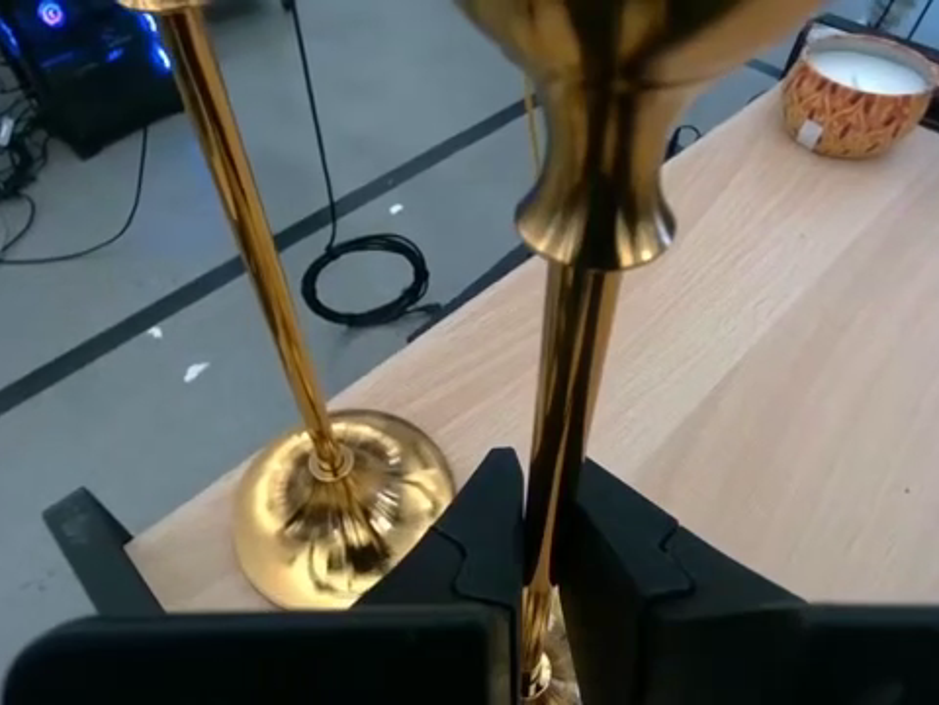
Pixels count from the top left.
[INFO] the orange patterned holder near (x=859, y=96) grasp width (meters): 0.060
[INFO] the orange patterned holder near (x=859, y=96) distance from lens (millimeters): 279
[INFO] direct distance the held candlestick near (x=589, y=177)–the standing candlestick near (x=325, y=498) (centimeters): 14.6
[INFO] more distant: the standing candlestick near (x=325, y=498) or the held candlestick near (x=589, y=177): standing candlestick
